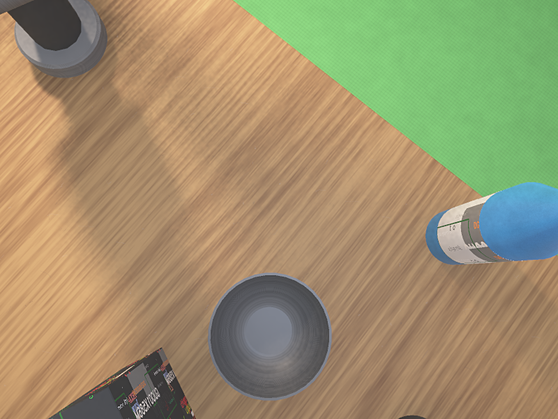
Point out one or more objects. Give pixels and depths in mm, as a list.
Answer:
- bowl (269, 336): 579 mm

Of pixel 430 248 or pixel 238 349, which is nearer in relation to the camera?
pixel 238 349

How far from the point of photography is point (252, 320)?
0.582 meters

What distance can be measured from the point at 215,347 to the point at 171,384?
2.68 inches

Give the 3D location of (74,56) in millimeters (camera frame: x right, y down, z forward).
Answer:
(-273, -203, 592)

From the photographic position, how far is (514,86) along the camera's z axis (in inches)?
58.98

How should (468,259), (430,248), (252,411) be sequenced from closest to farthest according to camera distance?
(468,259)
(252,411)
(430,248)

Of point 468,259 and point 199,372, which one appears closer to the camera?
point 468,259

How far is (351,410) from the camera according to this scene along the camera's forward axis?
0.574 metres

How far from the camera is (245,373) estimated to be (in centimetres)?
55.3

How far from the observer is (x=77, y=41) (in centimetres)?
59.5

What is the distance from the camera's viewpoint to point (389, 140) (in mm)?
633

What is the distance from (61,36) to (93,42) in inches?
1.64

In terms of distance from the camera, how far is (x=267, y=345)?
1.895 feet

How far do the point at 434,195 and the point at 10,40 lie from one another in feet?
2.090

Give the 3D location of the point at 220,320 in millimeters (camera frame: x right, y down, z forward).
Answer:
(-73, 139, 554)

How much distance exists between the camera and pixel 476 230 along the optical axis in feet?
1.546

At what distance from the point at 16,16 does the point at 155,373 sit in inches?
17.42
